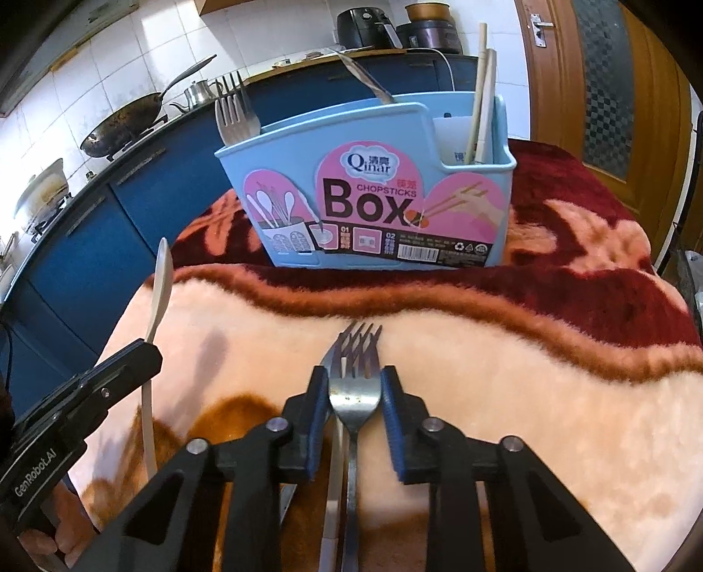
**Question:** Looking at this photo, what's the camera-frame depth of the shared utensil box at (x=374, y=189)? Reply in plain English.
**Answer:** The z-distance from the camera to the shared utensil box at (x=374, y=189) is 14.0 cm.

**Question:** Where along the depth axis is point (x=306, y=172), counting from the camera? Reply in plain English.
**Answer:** Point (x=306, y=172) lies at roughly 14.1 cm from the camera.

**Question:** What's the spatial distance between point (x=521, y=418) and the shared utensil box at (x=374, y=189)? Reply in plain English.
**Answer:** Point (x=521, y=418) and the shared utensil box at (x=374, y=189) sit about 13.9 cm from each other.

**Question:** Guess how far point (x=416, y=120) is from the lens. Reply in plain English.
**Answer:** Point (x=416, y=120) has a depth from the camera of 10.3 cm.

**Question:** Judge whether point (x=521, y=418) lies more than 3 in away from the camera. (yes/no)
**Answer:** yes

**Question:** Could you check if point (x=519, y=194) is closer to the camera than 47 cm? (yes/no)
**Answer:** yes

